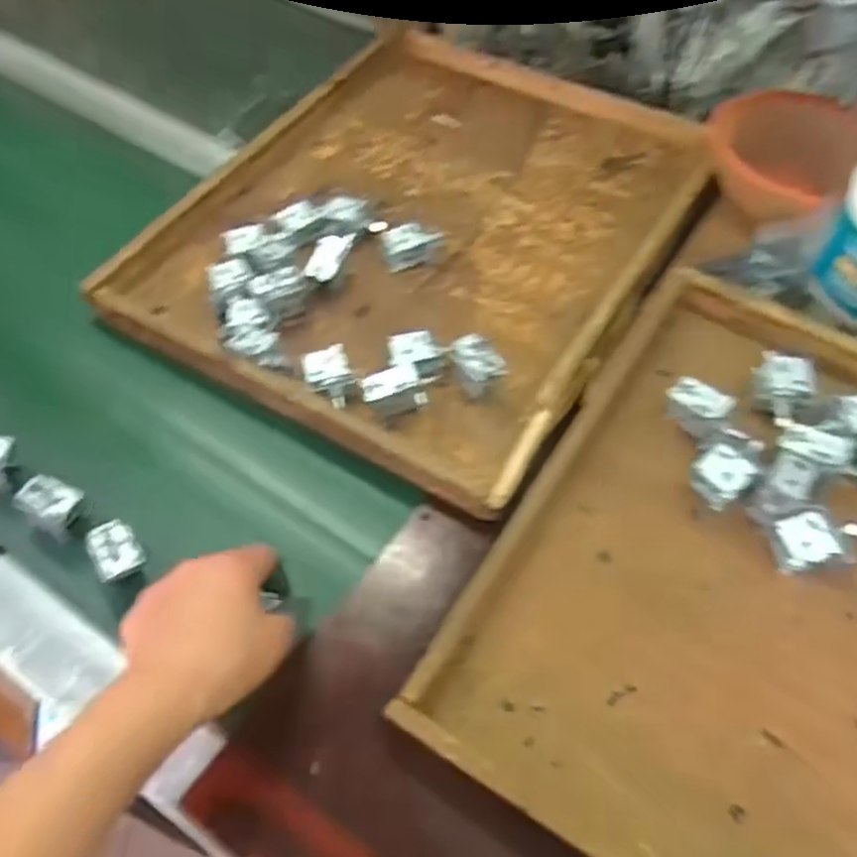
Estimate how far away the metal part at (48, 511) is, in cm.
53.4
